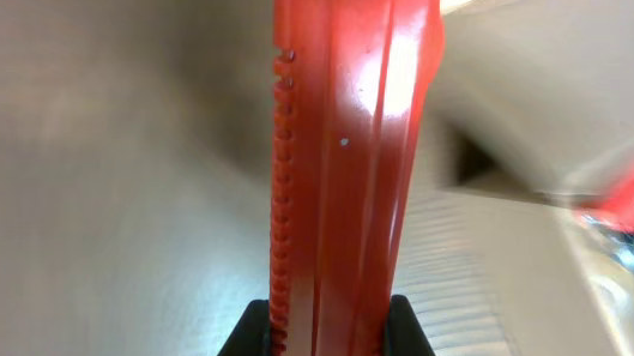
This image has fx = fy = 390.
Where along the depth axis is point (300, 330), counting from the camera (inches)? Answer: It's roughly 3.0 in from the lens.
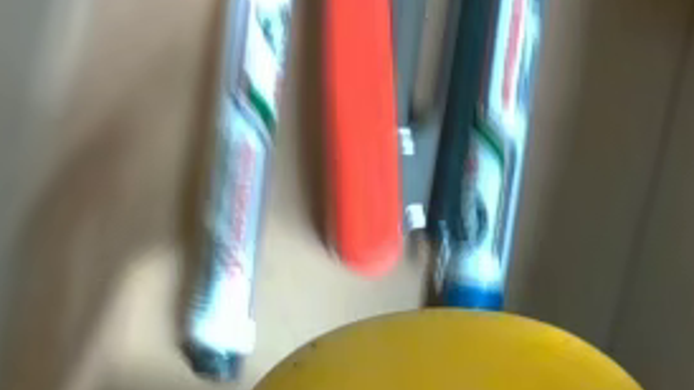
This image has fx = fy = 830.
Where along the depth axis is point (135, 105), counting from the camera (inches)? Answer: It's roughly 8.1 in from the lens.
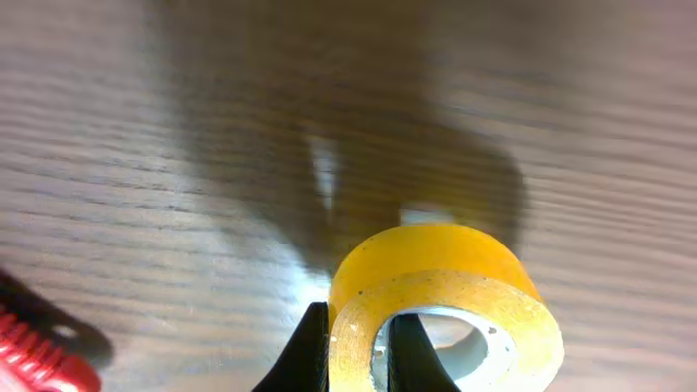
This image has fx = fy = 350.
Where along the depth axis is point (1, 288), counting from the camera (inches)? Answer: It's roughly 4.0 in from the lens.
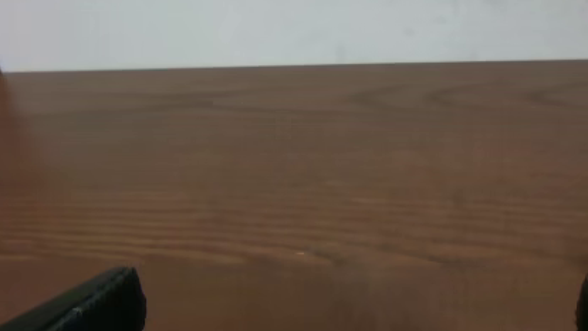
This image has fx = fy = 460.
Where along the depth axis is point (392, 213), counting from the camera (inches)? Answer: It's roughly 14.2 in from the lens.
